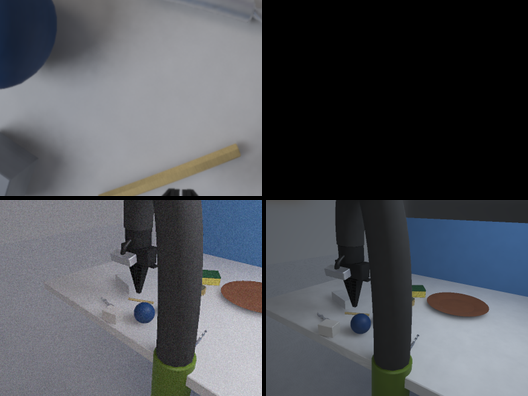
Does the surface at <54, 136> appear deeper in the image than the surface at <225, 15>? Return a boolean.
True
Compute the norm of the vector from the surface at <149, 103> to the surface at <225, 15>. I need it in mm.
59 mm
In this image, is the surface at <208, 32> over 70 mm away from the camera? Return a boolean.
True
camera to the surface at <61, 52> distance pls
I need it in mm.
152 mm
